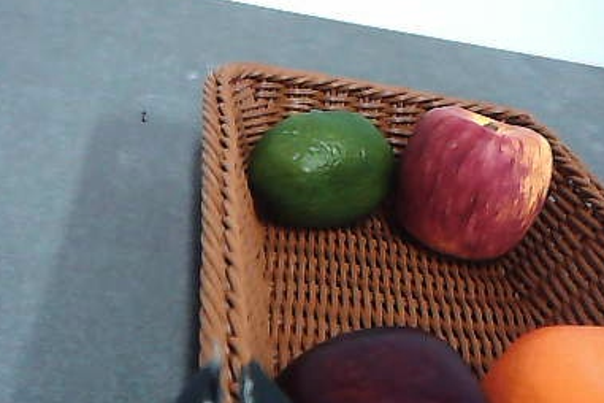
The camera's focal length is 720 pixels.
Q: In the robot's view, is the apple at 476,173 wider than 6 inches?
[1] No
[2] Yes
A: 1
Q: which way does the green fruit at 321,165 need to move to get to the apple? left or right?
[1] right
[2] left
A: 1
